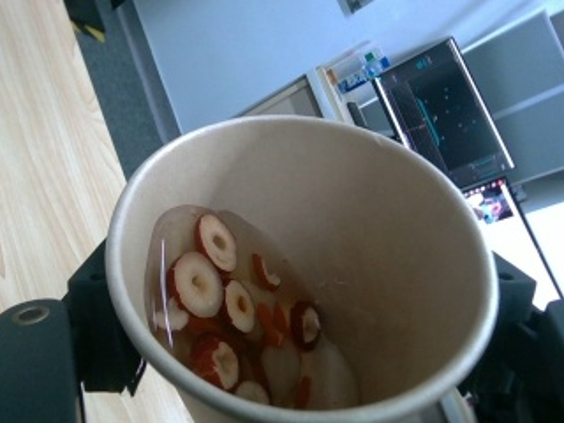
the spot at pixel (0, 326) or the spot at pixel (203, 124) nearer to camera The spot at pixel (0, 326).
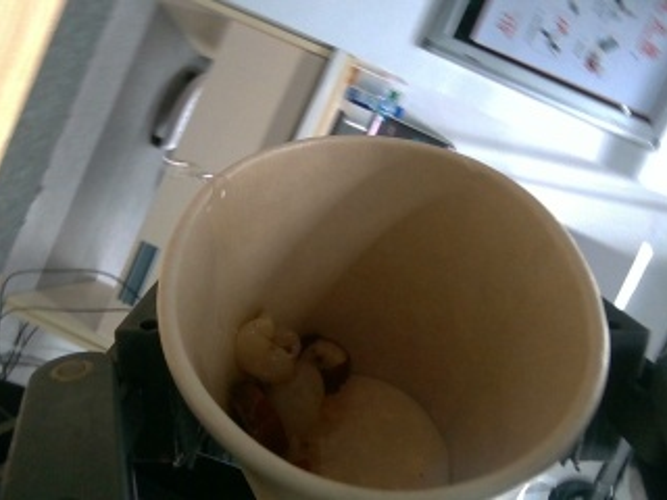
the spot at pixel (213, 157) or the spot at pixel (378, 213) nearer to camera The spot at pixel (378, 213).
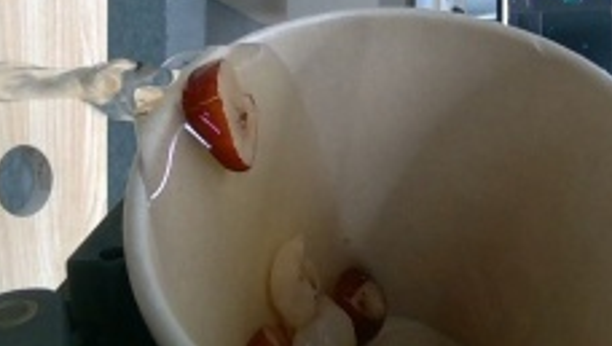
the spot at pixel (14, 333) or the spot at pixel (240, 33) nearer to camera The spot at pixel (14, 333).
